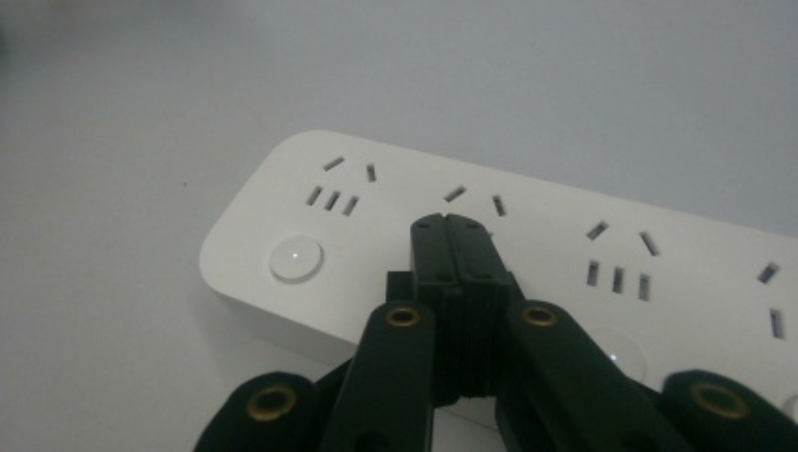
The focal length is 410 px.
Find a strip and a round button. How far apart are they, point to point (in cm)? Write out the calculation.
Strip: at (603, 234), depth ≈ 11.9 cm
Round button: at (296, 257), depth ≈ 11.8 cm
Difference across the image ≈ 9.0 cm
Depth difference = 11.9 - 11.8 = 0.1 cm
Distance = √(difference across the image² + depth difference²) = √(9.0² + 0.1²) = 9.0 cm
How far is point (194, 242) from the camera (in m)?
0.163
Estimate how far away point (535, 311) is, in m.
0.074
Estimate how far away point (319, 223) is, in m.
0.127
